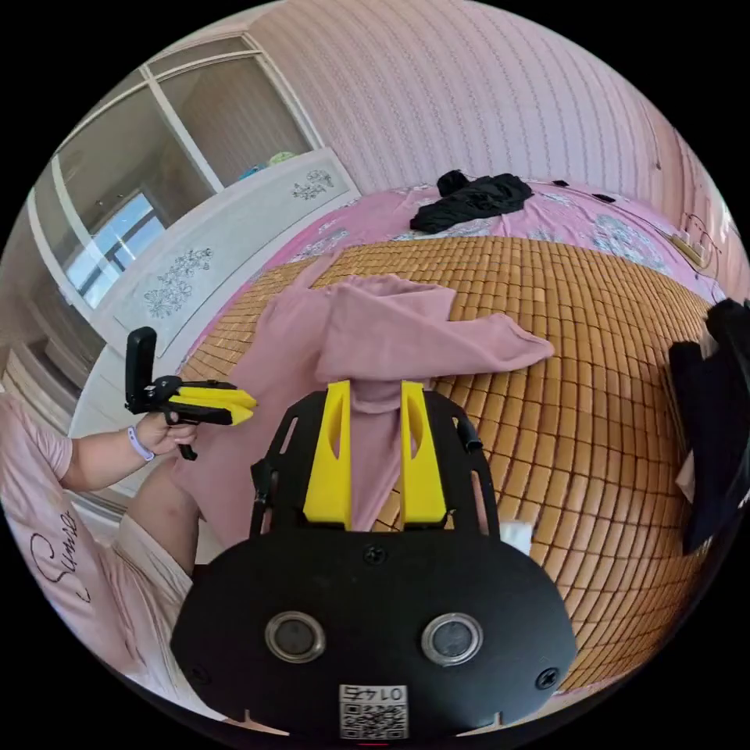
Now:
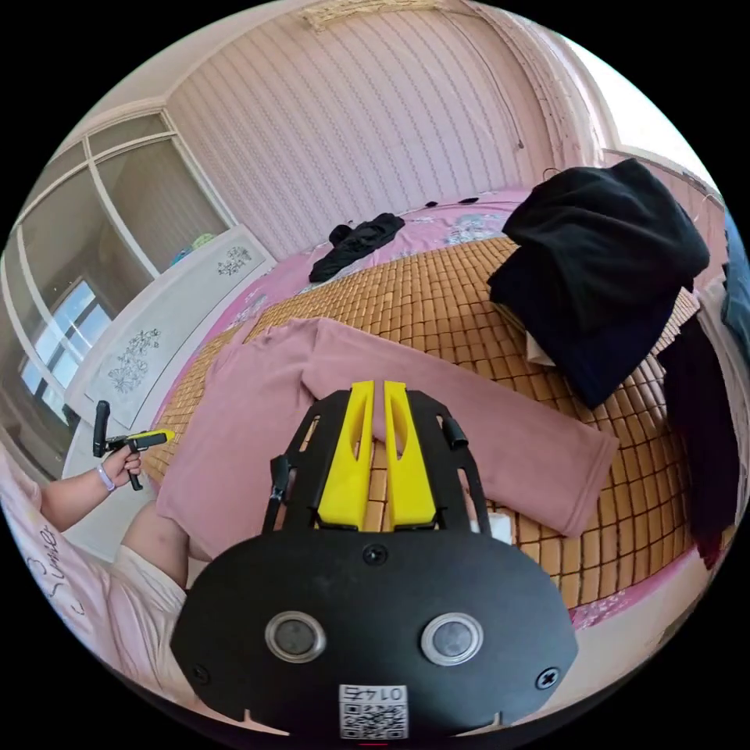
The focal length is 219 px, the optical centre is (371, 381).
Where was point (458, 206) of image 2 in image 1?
[595, 200]
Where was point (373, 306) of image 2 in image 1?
[518, 302]
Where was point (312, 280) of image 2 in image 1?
[414, 228]
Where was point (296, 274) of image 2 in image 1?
[387, 214]
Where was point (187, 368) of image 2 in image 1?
[240, 296]
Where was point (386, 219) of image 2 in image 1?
[513, 181]
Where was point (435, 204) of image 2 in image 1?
[565, 185]
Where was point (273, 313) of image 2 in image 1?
[357, 256]
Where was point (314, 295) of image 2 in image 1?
[418, 248]
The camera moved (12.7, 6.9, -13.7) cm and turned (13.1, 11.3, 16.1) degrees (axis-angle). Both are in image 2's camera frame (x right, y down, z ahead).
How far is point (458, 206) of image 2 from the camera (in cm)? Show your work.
In image 1: (595, 200)
Lens distortion: too large to triangulate
Depth ~ 86.0 cm
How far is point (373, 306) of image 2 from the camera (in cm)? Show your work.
In image 1: (518, 302)
Lens distortion: too large to triangulate
Depth ~ 47.9 cm
